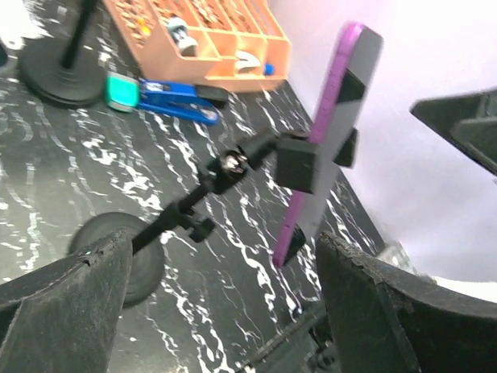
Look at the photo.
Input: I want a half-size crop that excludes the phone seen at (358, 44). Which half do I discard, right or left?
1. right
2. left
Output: 1.
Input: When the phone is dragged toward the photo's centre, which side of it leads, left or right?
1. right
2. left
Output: 2.
